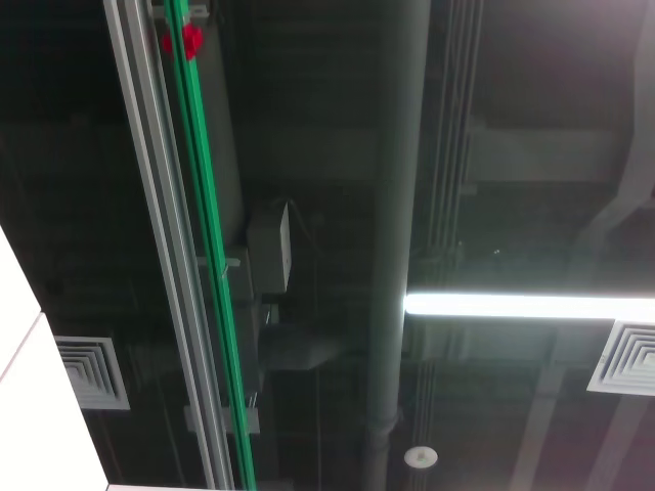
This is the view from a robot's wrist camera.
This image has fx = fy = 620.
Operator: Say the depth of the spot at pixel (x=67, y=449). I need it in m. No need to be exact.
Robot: 0.89 m
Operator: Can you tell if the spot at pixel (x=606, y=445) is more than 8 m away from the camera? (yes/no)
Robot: No
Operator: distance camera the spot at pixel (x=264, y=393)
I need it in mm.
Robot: 3294 mm
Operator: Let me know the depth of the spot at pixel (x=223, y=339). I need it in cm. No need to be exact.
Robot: 258 cm
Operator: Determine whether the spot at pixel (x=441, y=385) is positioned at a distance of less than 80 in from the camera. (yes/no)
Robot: No
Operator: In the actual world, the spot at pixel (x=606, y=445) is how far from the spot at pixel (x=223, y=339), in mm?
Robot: 2360 mm
